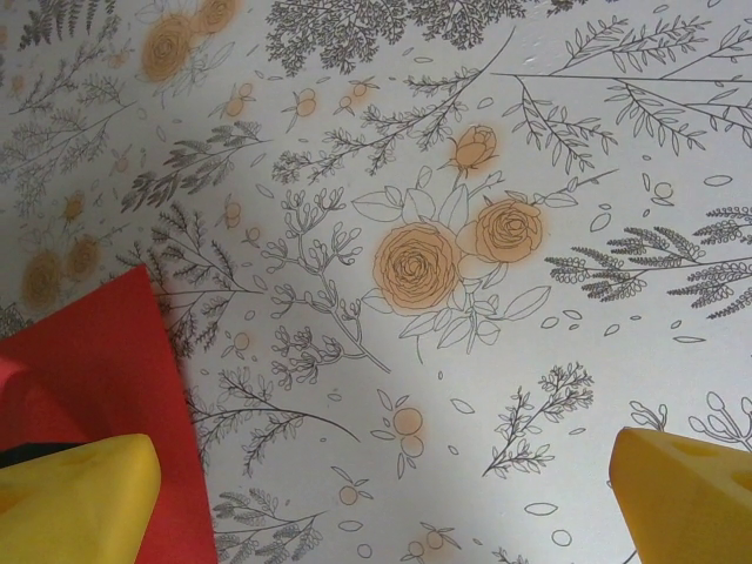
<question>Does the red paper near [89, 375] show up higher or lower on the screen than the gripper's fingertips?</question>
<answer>higher</answer>
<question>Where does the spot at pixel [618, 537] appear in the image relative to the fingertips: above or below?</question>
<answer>below</answer>
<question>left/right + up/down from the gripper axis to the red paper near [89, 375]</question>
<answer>6.7 in left; 3.6 in down</answer>
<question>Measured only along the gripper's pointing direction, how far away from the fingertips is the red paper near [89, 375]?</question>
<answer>5.9 in</answer>
